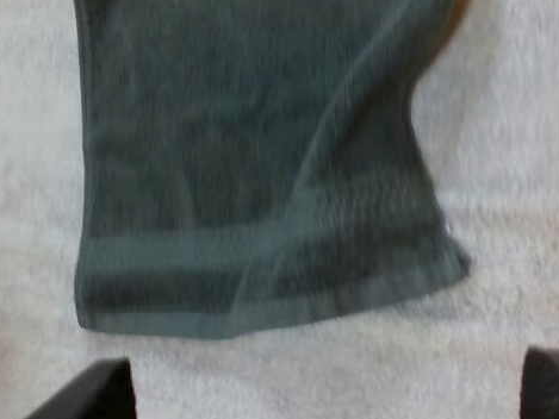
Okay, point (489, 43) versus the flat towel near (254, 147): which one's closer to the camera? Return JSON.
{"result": "point (489, 43)"}
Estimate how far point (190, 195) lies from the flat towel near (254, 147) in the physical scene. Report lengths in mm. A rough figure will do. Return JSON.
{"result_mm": 58}
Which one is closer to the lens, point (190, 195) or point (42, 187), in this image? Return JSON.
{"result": "point (190, 195)"}
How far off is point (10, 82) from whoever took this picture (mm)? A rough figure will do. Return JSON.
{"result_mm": 600}
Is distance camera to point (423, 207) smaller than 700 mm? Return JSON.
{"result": true}
